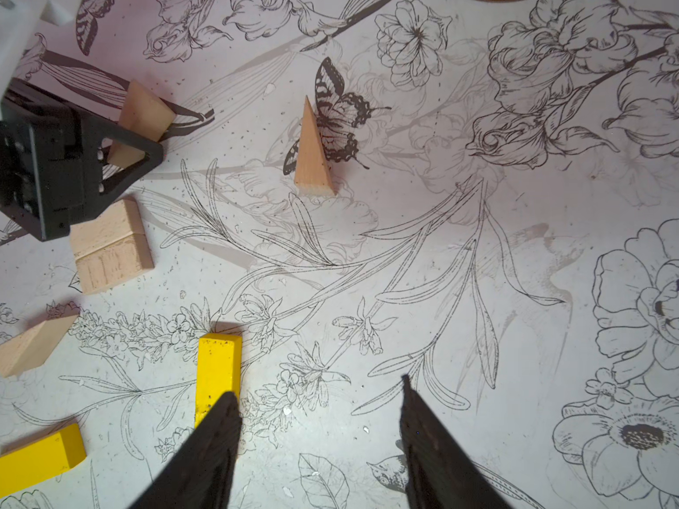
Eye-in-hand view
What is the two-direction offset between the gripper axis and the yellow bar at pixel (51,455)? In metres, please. left by 0.223 m and down by 0.170 m
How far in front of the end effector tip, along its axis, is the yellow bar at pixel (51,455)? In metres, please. 0.080 m
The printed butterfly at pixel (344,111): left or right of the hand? right
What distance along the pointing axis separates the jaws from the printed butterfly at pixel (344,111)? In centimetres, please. 18.7 cm
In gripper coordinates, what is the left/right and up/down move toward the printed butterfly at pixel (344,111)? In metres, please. right by 0.017 m and up by 0.069 m
